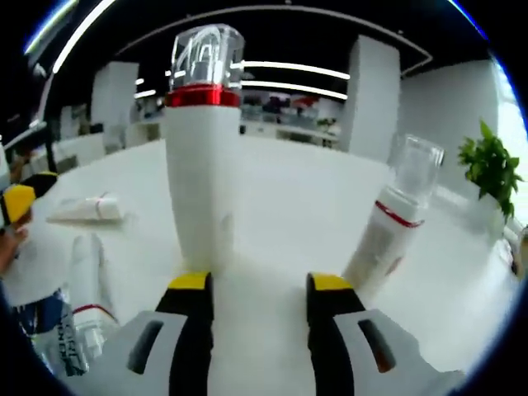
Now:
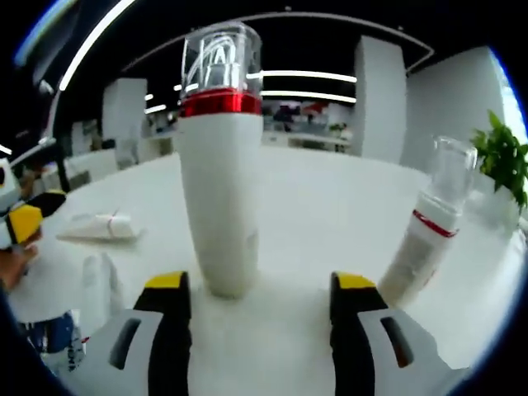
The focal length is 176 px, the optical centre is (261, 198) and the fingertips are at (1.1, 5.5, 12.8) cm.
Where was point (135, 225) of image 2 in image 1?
[122, 208]
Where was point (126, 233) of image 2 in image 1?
[114, 214]
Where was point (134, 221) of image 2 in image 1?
[121, 204]
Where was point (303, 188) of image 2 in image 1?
[285, 179]
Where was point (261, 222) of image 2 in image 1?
[241, 209]
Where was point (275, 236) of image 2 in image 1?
[255, 222]
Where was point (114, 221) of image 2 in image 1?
[102, 203]
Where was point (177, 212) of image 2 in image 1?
[162, 196]
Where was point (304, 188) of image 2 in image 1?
[286, 179]
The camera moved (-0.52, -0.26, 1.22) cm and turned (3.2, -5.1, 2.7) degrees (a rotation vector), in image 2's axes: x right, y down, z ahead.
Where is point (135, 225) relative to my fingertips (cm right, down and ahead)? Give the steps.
Same point in image 1: (122, 208)
Lens distortion: too large to triangulate
Depth ≈ 15.9 cm
Right of the camera ≈ -14.1 cm
Down from the camera ≈ 3.1 cm
From the fingertips = (right, down, depth) - fingertips = (-14.1, 3.1, 15.9) - (1.1, 5.5, 12.8) = (-15.2, -2.4, 3.1) cm
Is that point where the fingertips would close? no
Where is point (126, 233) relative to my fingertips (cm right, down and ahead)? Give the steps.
Same point in image 1: (114, 214)
Lens distortion: too large to triangulate
Depth ≈ 14.8 cm
Right of the camera ≈ -14.7 cm
Down from the camera ≈ 3.8 cm
From the fingertips = (right, down, depth) - fingertips = (-14.7, 3.8, 14.8) - (1.1, 5.5, 12.8) = (-15.8, -1.7, 2.0) cm
Is that point where the fingertips would close? no
